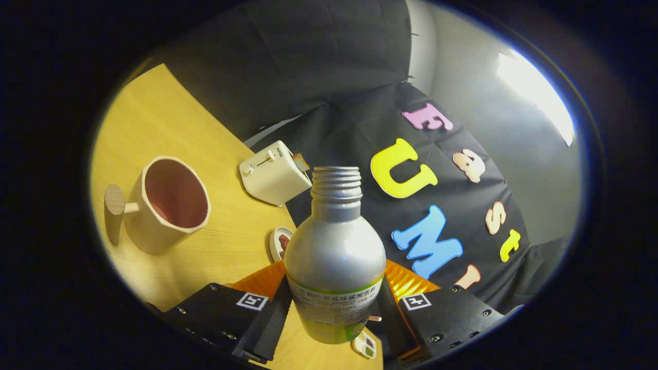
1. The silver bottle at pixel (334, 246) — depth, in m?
0.083 meters.
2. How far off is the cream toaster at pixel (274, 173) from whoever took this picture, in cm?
42.4 centimeters.
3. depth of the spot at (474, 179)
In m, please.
0.705 meters.
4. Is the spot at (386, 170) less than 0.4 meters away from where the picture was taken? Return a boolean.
False
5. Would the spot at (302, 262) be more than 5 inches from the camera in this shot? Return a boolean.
False
